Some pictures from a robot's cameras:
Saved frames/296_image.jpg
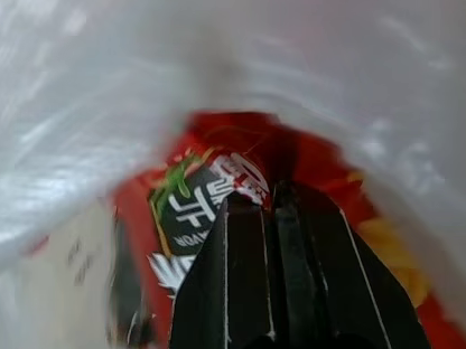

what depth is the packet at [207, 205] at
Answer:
about 4.5 inches
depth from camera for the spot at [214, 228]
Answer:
about 3.2 inches
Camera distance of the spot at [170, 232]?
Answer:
about 4.9 inches
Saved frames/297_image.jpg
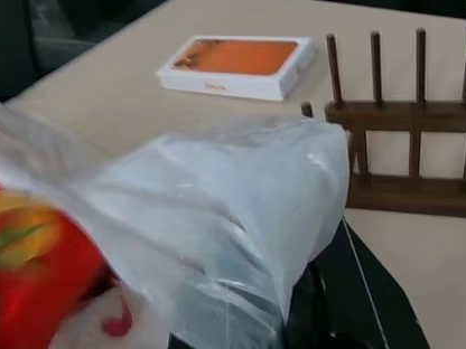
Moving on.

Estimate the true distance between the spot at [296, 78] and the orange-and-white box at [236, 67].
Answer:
about 2.7 inches
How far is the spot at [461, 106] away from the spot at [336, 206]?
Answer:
about 12.7 inches
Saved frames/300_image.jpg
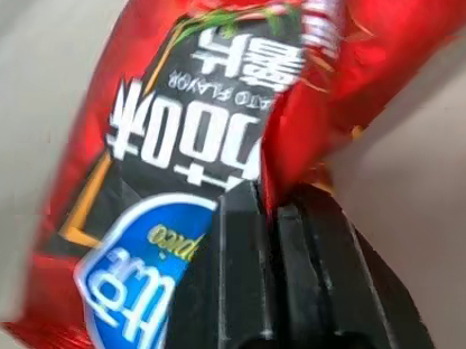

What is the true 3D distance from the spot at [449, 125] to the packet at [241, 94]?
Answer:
about 2.4 inches
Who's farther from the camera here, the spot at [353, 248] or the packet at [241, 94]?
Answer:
the packet at [241, 94]
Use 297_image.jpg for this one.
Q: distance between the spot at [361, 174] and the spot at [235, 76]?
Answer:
about 7.9 inches
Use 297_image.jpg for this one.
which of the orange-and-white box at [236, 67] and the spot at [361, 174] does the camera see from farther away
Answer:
the orange-and-white box at [236, 67]
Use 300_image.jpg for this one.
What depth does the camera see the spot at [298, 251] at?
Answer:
about 2.7 inches
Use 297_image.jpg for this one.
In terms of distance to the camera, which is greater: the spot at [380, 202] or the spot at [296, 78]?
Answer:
the spot at [296, 78]
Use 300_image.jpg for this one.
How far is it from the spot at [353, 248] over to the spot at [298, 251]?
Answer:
about 0.3 inches
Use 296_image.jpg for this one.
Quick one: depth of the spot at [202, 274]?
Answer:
about 2.7 inches
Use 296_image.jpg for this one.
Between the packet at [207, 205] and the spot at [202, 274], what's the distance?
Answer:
about 1.8 inches
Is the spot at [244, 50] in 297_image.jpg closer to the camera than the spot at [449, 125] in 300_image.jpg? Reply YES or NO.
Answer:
NO
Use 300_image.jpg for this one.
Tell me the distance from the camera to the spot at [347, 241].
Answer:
about 2.7 inches
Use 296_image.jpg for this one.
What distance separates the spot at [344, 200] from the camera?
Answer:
about 4.3 inches
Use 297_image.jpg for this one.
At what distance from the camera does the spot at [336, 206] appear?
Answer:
about 2.9 inches
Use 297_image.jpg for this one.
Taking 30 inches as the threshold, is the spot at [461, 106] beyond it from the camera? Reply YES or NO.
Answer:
NO
